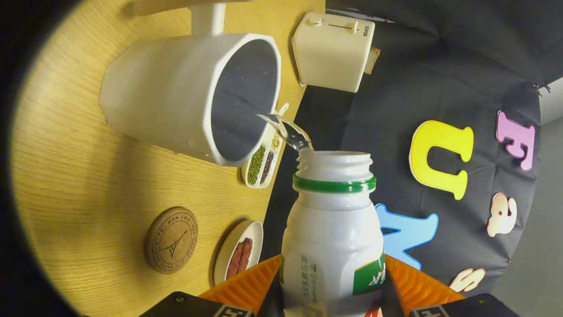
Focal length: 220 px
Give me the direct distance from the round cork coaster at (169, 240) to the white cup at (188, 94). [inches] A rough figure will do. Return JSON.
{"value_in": 8}
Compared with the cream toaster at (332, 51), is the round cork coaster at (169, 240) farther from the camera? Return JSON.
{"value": false}
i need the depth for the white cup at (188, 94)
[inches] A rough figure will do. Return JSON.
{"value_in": 3}
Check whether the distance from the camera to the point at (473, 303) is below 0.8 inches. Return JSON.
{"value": false}
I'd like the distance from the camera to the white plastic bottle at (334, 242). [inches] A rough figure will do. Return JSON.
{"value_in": 3}
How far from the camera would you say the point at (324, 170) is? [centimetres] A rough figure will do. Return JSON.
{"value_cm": 9}
